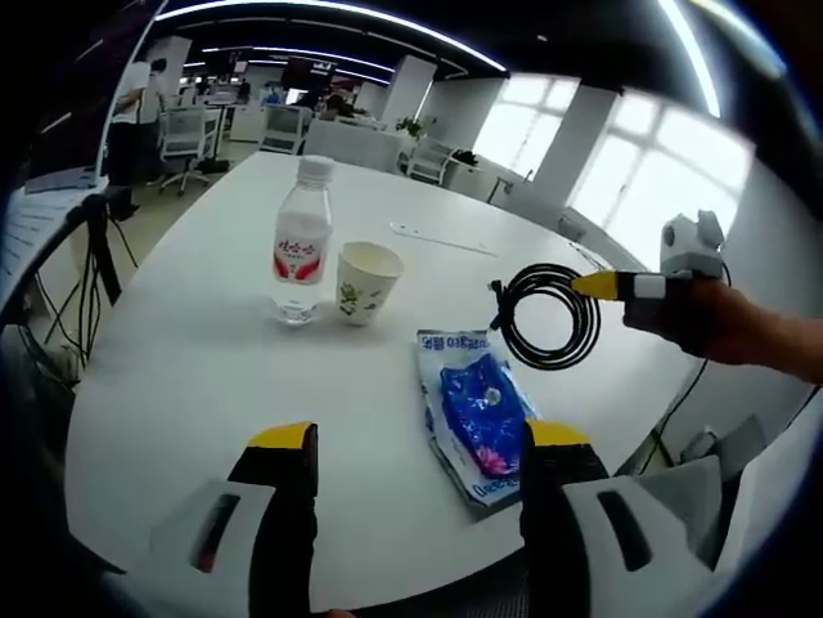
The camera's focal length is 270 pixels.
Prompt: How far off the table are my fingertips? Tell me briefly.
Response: The tips are 114mm up.

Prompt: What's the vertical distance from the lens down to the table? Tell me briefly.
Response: The camera is at 223mm.

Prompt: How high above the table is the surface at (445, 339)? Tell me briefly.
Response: It's 20mm up.

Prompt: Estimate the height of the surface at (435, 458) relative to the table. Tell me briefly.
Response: It's 0mm up.

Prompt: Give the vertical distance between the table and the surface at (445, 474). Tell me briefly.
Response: It's 0mm up.

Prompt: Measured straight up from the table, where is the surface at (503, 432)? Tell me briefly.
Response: Its height is 21mm.

